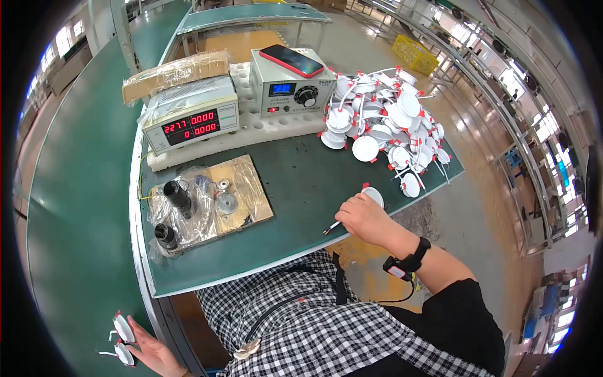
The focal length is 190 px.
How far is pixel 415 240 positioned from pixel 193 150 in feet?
1.779

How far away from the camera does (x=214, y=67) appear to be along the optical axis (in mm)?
350

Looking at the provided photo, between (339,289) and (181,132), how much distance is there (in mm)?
476

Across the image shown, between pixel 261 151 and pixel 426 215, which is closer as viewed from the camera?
pixel 261 151

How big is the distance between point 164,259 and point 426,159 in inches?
30.92

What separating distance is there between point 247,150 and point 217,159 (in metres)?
0.082

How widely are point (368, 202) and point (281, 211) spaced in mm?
193

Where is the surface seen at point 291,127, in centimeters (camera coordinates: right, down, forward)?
(-4.5, -16.4, 49.6)

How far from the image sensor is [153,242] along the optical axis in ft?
0.961

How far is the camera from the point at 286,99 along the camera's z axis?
452 mm

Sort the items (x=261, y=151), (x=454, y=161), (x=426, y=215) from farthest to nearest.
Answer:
(x=426, y=215) → (x=454, y=161) → (x=261, y=151)

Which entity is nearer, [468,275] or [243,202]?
[468,275]

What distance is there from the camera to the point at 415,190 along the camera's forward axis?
1.688 ft

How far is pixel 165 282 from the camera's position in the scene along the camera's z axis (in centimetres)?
30.0

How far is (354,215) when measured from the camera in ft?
1.226

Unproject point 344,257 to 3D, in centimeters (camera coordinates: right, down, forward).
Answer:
(23.1, 44.1, 116.9)

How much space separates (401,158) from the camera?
52.9cm

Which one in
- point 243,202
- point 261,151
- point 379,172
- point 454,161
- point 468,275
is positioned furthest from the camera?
point 454,161

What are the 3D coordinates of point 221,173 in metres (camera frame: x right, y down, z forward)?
(-0.201, -0.036, 0.414)

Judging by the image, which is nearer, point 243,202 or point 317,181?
point 243,202

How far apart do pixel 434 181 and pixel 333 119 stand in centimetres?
44.0

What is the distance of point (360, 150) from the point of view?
518mm

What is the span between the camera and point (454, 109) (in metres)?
2.782
